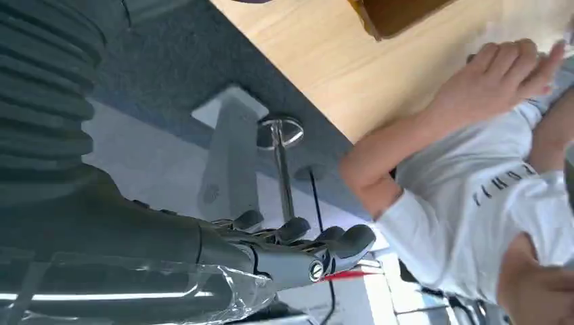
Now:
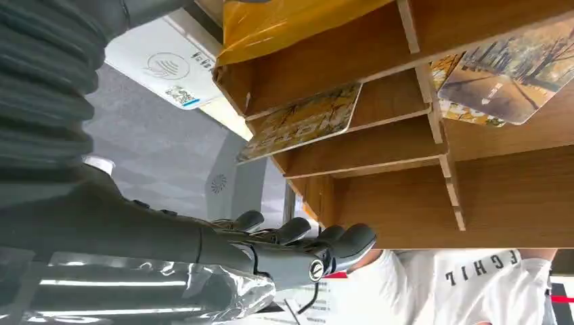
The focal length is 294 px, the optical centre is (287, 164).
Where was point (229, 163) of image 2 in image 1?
[221, 171]
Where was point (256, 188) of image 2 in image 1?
[252, 190]
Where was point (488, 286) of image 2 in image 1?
[511, 198]
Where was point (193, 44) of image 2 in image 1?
out of view
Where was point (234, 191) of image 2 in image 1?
[230, 195]
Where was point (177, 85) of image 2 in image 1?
out of view
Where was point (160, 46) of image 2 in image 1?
out of view
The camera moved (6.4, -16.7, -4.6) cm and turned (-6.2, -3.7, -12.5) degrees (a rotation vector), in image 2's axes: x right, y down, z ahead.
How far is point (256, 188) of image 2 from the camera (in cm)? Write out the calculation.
In image 1: (252, 190)
Lens distortion: small
Corrected for the turn = (252, 190) rotated by (6.2, 3.7, 12.5) degrees = (270, 152)
Parallax in y = 152 - 188 = -36 px
Pixels from centre = 152 - 164 = -12 px
Depth = (focal length * move down - pixels from centre * move ahead) / parallax = (294 * (-16.7) - (-12) * (-4.6)) / (-36) = (-4909.8 - 55.2) / (-36) = -4965 / (-36) = 137.9 cm
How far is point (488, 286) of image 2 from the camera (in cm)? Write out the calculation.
In image 1: (511, 198)
Lens distortion: small
Corrected for the turn = (511, 198) rotated by (6.2, 3.7, 12.5) degrees = (529, 219)
Parallax in y = 219 - 286 = -67 px
Pixels from centre = 219 - 164 = 55 px
Depth = (focal length * move down - pixels from centre * move ahead) / parallax = (294 * (-16.7) - 55 * (-4.6)) / (-67) = (-4909.8 - (-253)) / (-67) = -4656.8 / (-67) = 69.5 cm
